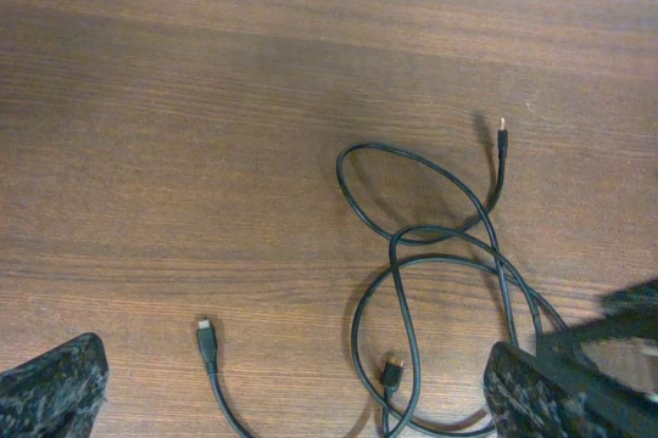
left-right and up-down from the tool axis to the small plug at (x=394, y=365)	0.080m right, 0.197m down
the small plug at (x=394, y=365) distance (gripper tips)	0.282m
